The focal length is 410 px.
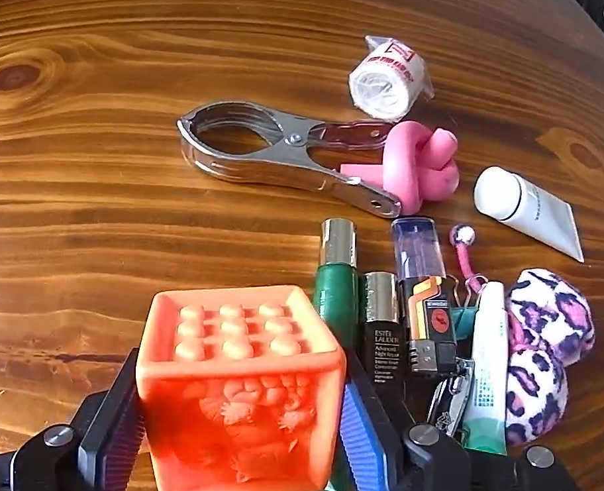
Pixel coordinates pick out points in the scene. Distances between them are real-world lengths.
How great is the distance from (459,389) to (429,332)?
0.097 feet

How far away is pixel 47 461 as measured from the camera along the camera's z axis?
0.197 feet

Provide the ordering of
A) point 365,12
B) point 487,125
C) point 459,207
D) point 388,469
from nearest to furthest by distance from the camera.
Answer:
point 388,469 → point 459,207 → point 487,125 → point 365,12

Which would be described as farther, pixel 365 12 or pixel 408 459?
pixel 365 12

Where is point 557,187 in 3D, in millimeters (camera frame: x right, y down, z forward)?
(194, -43, 262)

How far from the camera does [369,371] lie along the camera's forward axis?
0.514ft

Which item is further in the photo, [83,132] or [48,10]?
[48,10]

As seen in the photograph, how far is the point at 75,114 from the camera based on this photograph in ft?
0.663

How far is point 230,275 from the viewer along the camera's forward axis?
0.592 feet

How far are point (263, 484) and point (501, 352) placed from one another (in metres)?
0.116

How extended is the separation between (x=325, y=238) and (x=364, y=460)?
116mm

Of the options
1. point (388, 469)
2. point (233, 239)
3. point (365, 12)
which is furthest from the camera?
point (365, 12)

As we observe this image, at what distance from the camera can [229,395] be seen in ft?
0.297

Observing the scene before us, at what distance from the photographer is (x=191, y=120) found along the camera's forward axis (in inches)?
7.61

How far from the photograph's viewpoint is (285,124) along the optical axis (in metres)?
0.199

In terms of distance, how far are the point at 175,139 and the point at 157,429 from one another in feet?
0.523

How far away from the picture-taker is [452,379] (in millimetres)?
164

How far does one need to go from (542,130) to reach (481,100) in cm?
6.3

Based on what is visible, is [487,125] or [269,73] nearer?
[269,73]

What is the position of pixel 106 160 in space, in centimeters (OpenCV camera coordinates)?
(-10.1, -4.5, 19.3)

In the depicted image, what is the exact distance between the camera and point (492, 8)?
0.386 metres

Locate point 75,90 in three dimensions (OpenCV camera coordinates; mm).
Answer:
(-136, -97, 210)

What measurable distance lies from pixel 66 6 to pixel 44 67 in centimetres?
8.4
